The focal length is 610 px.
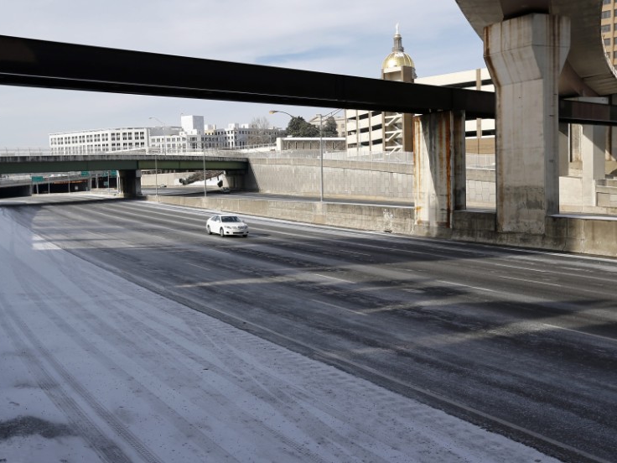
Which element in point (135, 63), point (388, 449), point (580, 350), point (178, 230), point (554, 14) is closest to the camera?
point (388, 449)

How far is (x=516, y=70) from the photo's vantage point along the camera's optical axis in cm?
2752

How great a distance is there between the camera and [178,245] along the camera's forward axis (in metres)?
31.8

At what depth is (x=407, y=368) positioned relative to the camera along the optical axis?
10.5m

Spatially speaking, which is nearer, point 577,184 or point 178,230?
point 178,230

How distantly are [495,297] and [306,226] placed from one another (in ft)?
89.9

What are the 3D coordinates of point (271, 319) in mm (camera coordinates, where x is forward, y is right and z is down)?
(14463, -881, 2066)

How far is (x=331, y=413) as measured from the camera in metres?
8.43

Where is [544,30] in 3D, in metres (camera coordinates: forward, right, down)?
(26.93, 10.32, -8.78)

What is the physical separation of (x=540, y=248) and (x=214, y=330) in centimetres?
1853

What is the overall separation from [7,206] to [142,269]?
202 ft

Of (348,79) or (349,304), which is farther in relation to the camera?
(348,79)

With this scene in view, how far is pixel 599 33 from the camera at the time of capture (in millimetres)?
33769

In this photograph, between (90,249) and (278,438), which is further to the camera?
(90,249)

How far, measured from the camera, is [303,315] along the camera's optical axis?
48.5 feet

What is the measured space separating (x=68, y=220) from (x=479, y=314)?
147 feet

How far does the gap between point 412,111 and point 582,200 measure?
2470cm

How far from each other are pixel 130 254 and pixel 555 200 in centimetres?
1924

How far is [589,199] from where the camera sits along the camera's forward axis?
49220 millimetres

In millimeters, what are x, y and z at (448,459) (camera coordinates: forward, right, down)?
(6995, 1587, 2590)

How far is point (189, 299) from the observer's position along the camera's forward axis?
16.9m

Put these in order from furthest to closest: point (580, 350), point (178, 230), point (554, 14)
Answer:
1. point (178, 230)
2. point (554, 14)
3. point (580, 350)

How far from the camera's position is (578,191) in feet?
166
